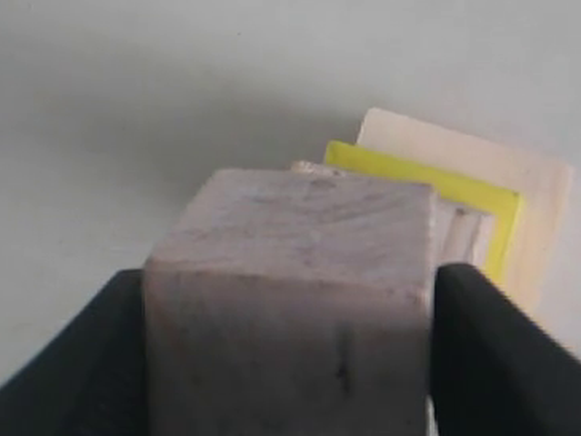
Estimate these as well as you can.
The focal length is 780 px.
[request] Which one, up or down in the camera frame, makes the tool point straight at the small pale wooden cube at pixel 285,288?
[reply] up
